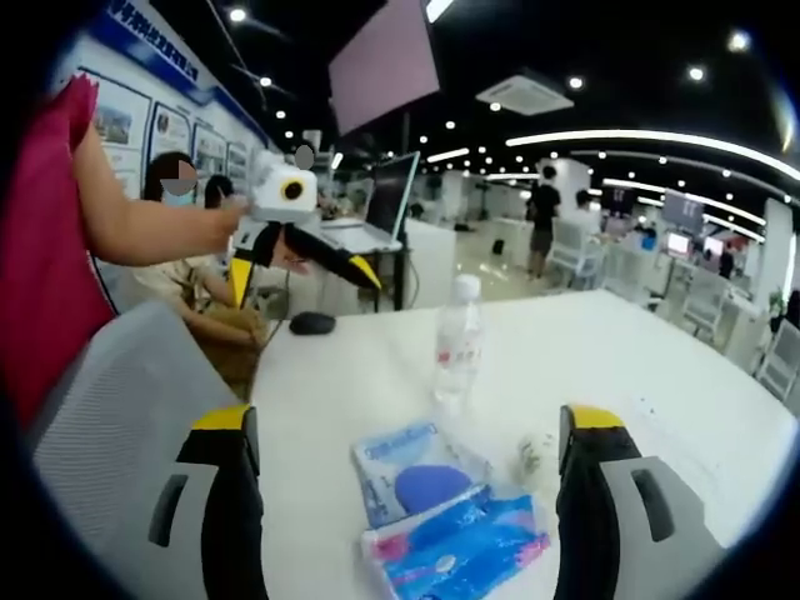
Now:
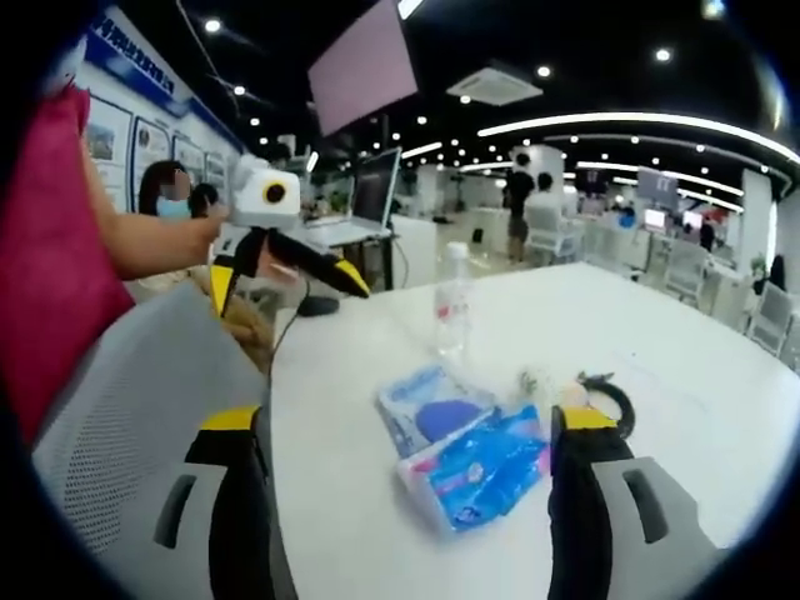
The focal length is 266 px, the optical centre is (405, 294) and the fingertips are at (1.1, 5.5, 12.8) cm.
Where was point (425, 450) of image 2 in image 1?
[399, 523]
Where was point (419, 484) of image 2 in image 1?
[377, 569]
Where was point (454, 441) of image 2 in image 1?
[433, 518]
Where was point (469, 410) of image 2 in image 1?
[457, 481]
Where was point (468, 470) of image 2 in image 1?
[436, 563]
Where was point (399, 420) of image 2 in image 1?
[374, 483]
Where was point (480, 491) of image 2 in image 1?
[449, 577]
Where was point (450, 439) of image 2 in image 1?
[429, 514]
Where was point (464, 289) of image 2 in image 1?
[471, 334]
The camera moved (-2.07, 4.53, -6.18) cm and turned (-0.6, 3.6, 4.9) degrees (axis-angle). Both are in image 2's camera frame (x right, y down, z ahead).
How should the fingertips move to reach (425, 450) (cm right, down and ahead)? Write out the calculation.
Same point in image 1: (399, 523)
Lens distortion: too large to triangulate
Estimated depth ≈ 23.1 cm
Right of the camera ≈ 2.0 cm
Down from the camera ≈ 15.5 cm
From the fingertips = (right, down, depth) − fingertips = (2.0, 15.5, 23.1) − (1.1, 5.5, 12.8) = (0.9, 10.0, 10.3) cm
Between the fingers? no
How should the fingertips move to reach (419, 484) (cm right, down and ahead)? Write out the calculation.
Same point in image 1: (377, 569)
Lens distortion: too large to triangulate
Estimated depth ≈ 17.2 cm
Right of the camera ≈ 1.1 cm
Down from the camera ≈ 15.1 cm
From the fingertips = (right, down, depth) − fingertips = (1.1, 15.1, 17.2) − (1.1, 5.5, 12.8) = (0.0, 9.6, 4.4) cm
Between the fingers? no
